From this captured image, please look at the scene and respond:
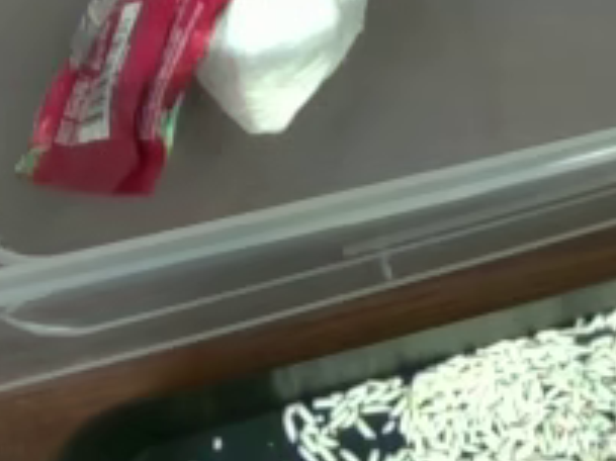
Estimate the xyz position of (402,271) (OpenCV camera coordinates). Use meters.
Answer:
(0.024, 0.010, 0.248)

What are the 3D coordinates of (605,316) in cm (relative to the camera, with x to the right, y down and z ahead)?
(7.6, 2.2, 24.6)

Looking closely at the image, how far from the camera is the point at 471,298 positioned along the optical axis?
24.8 centimetres

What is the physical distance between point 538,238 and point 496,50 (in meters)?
0.05

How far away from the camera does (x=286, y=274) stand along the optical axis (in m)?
0.25

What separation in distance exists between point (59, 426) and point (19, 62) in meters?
0.09

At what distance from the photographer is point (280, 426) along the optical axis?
24.4 centimetres

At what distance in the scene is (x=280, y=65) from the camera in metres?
0.22

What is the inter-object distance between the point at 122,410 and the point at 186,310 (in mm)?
32

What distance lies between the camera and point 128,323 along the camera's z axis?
246mm

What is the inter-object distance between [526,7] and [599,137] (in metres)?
0.12

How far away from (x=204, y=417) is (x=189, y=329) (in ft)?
0.07

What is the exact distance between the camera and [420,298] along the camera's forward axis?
0.25 meters

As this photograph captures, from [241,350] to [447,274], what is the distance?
0.05 meters

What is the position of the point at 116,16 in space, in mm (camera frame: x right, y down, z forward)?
(-42, -48, 223)

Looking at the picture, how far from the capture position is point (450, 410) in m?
0.24

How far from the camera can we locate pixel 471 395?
244 millimetres

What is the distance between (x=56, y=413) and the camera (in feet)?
0.80
